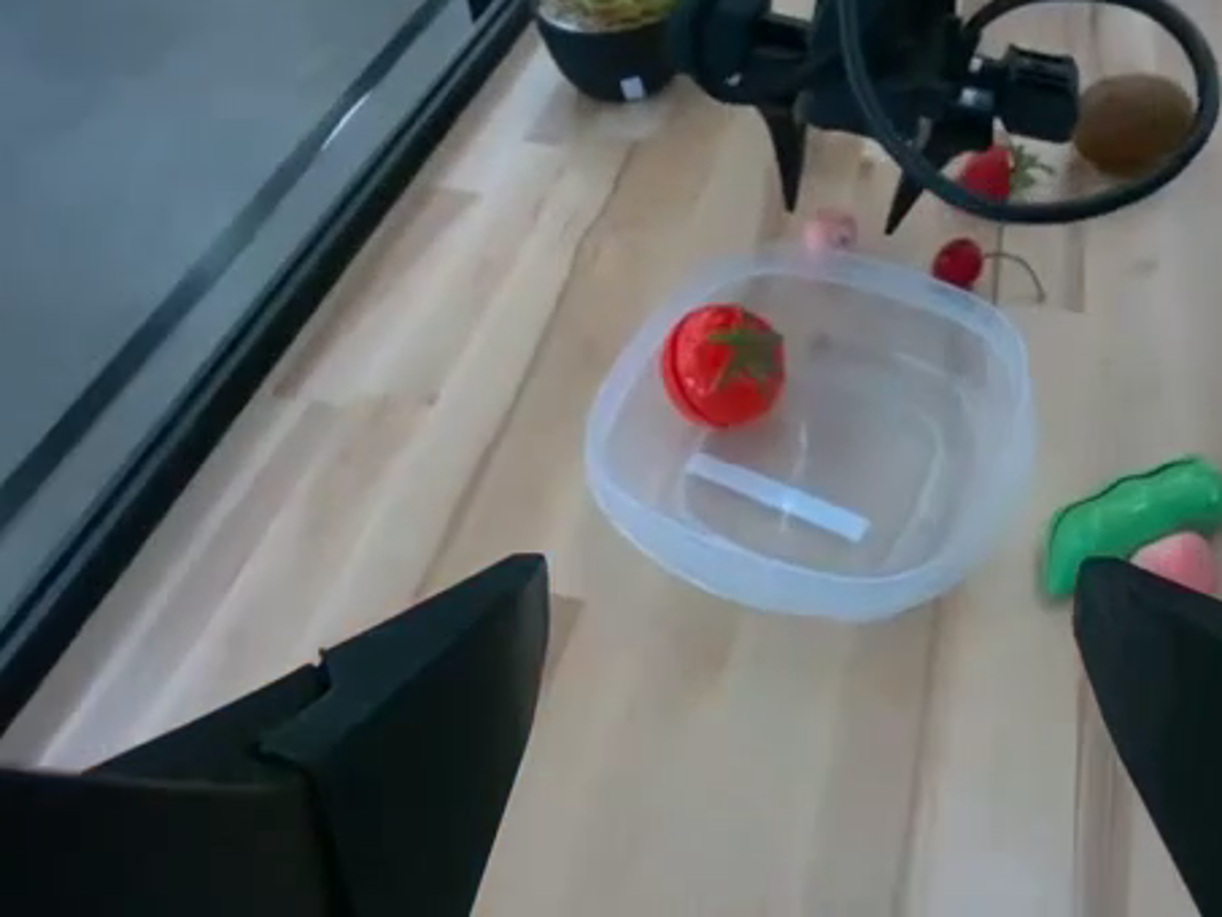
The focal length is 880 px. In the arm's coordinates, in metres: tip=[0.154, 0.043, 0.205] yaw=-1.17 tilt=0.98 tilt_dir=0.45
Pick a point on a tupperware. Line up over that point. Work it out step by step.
Tupperware: at (948, 486)
Spot straight below the gripper: (820, 891)
Offset right in the picture ~ 0.063 m
Offset up in the picture ~ 0.160 m
Picture right, in the arm's axes = (cos(yaw), sin(yaw)) = (cos(-1.17), sin(-1.17)) = (0.390, -0.921)
Picture up, in the arm's axes = (-sin(yaw), cos(yaw)) = (0.921, 0.390)
Move = offset right * picture right + offset up * picture up = 0.063 * (0.390, -0.921) + 0.160 * (0.921, 0.390) = (0.172, 0.004) m
New position = tip + move = (0.154, 0.043) + (0.172, 0.004) = (0.326, 0.047) m
Distance to move = sqrt(0.172**2 + 0.004**2) = 0.172 m
Lined up already (within 0.02 m)? 0.172 >= 0.02, so no
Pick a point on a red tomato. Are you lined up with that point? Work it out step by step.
Red tomato: at (726, 368)
Spot straight below the gripper: (820, 891)
Offset right in the picture ~ -0.030 m
Offset up in the picture ~ 0.194 m
Picture right, in the arm's axes = (cos(yaw), sin(yaw)) = (cos(-1.17), sin(-1.17)) = (0.390, -0.921)
Picture up, in the arm's axes = (-sin(yaw), cos(yaw)) = (0.921, 0.390)
Move = offset right * picture right + offset up * picture up = -0.030 * (0.390, -0.921) + 0.194 * (0.921, 0.390) = (0.167, 0.103) m
New position = tip + move = (0.154, 0.043) + (0.167, 0.103) = (0.321, 0.146) m
Distance to move = sqrt(0.167**2 + 0.103**2) = 0.196 m
Lined up (within 0.02 m)? 0.196 >= 0.02, so no
